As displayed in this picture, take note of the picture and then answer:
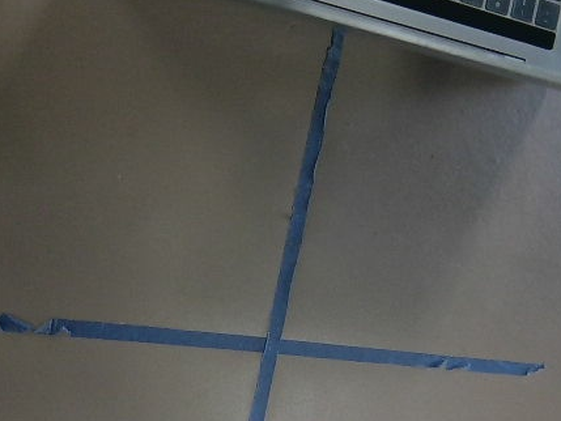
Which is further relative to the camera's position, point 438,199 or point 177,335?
point 438,199

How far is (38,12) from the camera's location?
32.1 centimetres

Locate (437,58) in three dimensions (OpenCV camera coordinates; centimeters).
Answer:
(9.9, -9.6, 38.4)

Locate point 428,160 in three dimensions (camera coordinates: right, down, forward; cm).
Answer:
(9.6, -3.3, 39.3)

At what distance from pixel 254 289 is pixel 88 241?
3.98 inches

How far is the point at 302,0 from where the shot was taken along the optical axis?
13.68 inches

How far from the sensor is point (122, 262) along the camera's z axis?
351mm

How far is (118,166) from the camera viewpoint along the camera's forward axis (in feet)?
1.125

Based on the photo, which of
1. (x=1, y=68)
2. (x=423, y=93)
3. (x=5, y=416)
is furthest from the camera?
(x=423, y=93)

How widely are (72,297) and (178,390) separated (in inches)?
3.36

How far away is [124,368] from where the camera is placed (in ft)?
1.183

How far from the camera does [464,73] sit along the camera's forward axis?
39.1 centimetres

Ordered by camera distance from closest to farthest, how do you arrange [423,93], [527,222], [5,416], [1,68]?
[1,68]
[5,416]
[423,93]
[527,222]

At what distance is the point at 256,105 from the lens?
1.175 ft

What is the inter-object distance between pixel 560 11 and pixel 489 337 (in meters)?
0.227

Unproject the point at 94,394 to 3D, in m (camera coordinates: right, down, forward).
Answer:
(-0.109, 0.108, 0.358)

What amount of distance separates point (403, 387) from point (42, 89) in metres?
0.293

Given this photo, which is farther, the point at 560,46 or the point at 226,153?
the point at 560,46

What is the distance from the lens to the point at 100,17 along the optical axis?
329 millimetres

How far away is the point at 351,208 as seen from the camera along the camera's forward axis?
0.384 meters

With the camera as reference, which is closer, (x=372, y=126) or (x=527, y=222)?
(x=372, y=126)

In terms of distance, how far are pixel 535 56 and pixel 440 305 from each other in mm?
176

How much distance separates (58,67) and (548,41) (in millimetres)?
301
